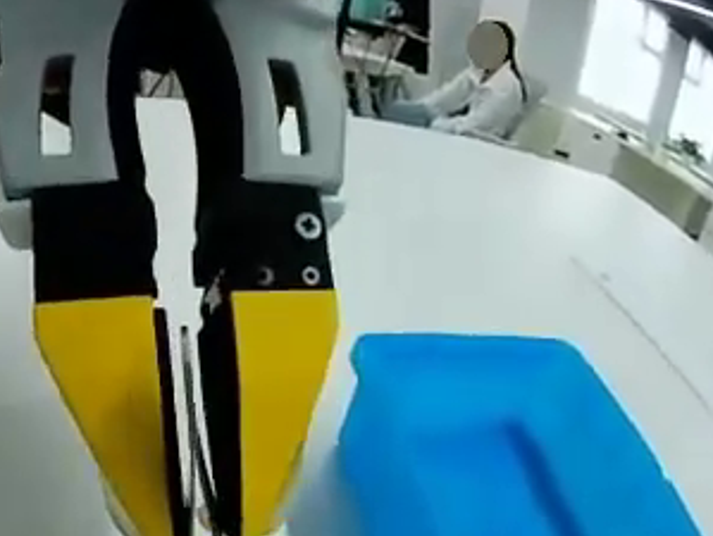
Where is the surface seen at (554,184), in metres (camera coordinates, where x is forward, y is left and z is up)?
(0.817, -0.346, 0.148)

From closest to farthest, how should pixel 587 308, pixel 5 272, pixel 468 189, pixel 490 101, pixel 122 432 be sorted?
pixel 122 432 < pixel 5 272 < pixel 587 308 < pixel 468 189 < pixel 490 101

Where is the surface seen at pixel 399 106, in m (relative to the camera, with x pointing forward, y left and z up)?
(2.310, -0.232, 0.761)

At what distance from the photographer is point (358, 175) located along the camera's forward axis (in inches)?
21.85

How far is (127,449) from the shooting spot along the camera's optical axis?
73mm

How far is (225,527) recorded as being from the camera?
0.08 meters

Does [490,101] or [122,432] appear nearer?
[122,432]

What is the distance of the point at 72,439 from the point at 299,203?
0.15 meters

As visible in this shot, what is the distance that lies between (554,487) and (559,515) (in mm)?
16

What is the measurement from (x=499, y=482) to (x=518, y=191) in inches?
21.32

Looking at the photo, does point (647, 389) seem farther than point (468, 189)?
No

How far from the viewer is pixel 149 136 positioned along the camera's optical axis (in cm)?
53.5

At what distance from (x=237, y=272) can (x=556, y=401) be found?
0.20m

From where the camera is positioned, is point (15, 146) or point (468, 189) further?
point (468, 189)

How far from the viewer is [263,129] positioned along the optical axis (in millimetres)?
101

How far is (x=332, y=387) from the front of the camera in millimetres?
244

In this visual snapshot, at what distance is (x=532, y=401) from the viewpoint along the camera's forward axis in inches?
9.48

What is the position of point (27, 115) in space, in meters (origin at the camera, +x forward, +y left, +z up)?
(0.080, 0.061, 0.032)

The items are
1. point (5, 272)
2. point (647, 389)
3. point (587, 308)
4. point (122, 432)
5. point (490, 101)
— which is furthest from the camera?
point (490, 101)

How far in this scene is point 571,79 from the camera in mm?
4050

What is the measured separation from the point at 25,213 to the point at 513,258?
433 millimetres

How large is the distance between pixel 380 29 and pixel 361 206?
1.66 meters

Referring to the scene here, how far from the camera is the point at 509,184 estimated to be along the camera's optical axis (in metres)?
0.70
